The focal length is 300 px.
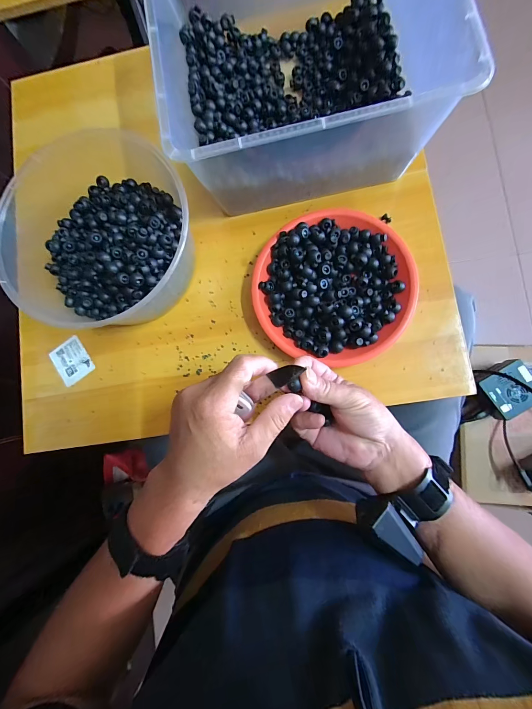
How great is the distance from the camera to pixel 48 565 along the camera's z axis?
24.13 inches

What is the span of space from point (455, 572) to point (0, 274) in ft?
1.863

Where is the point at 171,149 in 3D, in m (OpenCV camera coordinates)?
(-0.088, -0.193, 0.284)

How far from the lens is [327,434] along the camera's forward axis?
1.017 ft

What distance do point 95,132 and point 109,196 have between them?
0.337 feet

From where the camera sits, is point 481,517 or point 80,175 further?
point 80,175

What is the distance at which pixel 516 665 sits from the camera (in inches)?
7.53

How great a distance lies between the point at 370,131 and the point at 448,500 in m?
0.381

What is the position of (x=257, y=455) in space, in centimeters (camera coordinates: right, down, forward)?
(-0.7, 8.5, 25.5)

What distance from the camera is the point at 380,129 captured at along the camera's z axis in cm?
32.2

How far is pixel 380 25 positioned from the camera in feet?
1.227

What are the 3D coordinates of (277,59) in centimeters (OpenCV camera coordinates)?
(1.7, -41.7, 42.6)

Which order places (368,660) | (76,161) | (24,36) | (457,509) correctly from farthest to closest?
(24,36)
(76,161)
(457,509)
(368,660)

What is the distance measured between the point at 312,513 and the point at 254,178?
38.5 cm

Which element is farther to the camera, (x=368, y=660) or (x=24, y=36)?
(x=24, y=36)

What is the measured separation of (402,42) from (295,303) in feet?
1.092

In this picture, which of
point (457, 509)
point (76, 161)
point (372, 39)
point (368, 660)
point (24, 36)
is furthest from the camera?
point (24, 36)

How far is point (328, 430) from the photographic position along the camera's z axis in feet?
1.017

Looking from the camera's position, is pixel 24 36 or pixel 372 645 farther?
pixel 24 36

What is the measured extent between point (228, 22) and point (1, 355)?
638 millimetres

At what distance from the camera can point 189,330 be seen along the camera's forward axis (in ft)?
1.353

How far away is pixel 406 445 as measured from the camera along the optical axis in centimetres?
29.4

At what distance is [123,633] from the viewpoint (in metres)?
0.253
